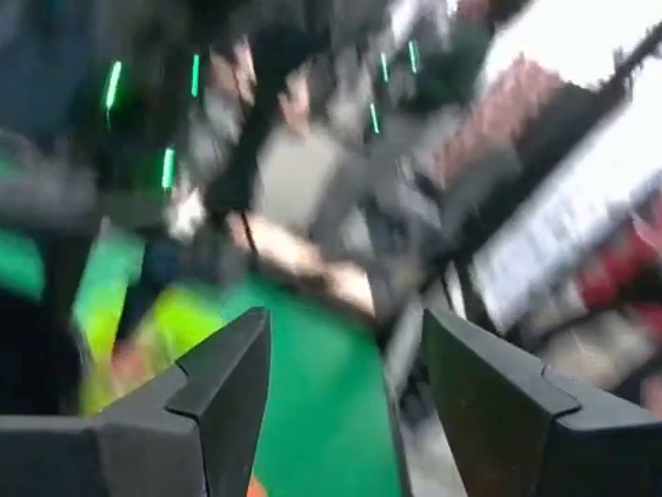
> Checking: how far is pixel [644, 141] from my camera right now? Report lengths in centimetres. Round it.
approximately 259 centimeters
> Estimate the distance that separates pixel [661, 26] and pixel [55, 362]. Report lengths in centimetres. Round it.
approximately 75 centimeters
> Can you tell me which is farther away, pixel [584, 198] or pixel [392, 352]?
pixel [584, 198]
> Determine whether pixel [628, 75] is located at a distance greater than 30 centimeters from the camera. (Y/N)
Y
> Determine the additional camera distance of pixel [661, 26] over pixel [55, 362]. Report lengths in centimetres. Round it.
approximately 21 centimeters
